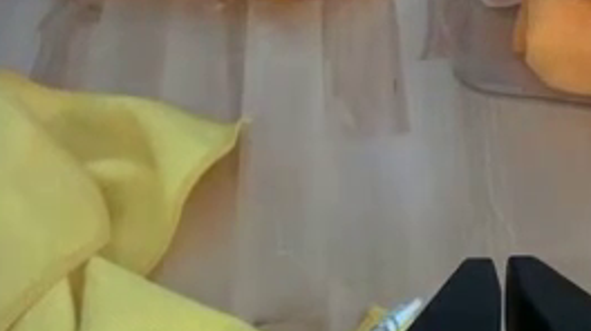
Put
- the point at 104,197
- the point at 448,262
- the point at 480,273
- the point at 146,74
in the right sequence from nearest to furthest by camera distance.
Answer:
the point at 480,273, the point at 448,262, the point at 104,197, the point at 146,74

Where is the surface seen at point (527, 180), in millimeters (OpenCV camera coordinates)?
(109, 7, 333)

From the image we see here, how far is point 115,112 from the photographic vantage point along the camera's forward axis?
0.391 meters

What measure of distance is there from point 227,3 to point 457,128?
6.76 inches

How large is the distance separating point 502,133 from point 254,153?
0.126 meters

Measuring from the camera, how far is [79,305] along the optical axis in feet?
1.077

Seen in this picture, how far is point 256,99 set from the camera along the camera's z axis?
0.403 meters

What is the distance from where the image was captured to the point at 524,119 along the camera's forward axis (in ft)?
1.162

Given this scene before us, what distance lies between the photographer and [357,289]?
1.058 feet

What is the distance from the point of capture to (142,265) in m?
0.348

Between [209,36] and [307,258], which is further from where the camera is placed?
[209,36]

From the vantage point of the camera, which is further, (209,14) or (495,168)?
(209,14)

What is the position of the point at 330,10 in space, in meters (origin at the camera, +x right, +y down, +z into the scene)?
(0.022, -0.090, 0.432)

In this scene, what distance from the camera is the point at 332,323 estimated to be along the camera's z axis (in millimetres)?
316

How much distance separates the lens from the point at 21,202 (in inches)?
13.49

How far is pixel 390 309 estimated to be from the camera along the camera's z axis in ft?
1.016

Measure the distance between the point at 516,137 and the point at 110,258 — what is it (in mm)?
196

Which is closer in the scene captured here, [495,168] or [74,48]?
[495,168]

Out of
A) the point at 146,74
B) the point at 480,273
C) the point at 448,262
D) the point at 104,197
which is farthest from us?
the point at 146,74

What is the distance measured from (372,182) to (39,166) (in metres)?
0.148

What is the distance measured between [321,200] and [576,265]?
0.124 meters

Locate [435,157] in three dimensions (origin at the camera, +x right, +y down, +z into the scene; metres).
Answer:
(0.069, -0.004, 0.353)

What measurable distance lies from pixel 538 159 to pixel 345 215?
9.6cm
